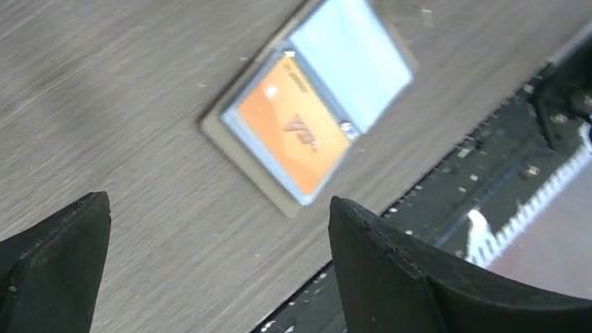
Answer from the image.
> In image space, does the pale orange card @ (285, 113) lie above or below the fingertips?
Above.
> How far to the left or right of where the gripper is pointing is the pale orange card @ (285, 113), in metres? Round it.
Right: 0.04 m.
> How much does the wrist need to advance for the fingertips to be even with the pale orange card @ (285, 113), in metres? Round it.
0.14 m.
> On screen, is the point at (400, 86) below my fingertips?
No.
